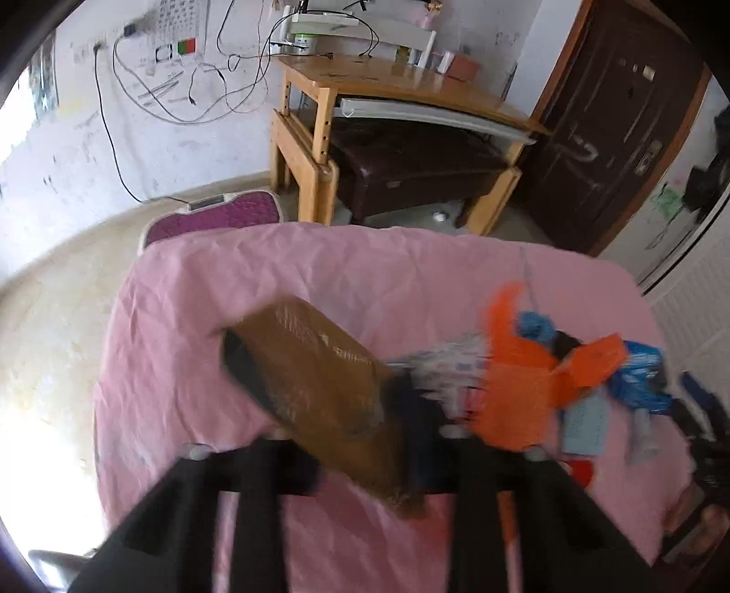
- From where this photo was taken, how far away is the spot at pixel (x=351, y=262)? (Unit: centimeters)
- ~15.8 cm.
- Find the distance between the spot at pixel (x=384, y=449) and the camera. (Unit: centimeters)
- ~8.7 cm.
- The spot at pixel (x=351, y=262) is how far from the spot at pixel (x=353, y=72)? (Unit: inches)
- ~31.3 in.
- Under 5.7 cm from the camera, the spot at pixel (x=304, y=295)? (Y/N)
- N.
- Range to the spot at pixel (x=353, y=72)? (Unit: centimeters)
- ~59.3 cm.
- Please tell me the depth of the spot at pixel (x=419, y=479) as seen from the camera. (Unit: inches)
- ~2.7 in.
